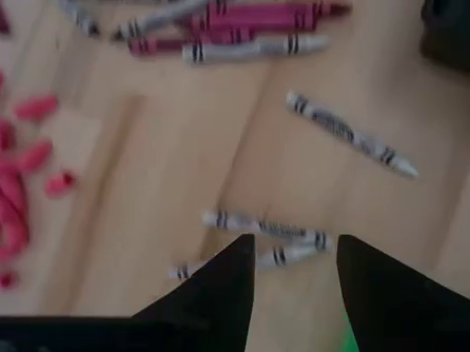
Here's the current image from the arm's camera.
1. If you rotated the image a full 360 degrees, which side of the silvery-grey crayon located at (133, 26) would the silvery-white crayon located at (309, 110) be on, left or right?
right
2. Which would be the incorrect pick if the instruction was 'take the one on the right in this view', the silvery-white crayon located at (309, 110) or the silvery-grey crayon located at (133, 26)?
the silvery-grey crayon
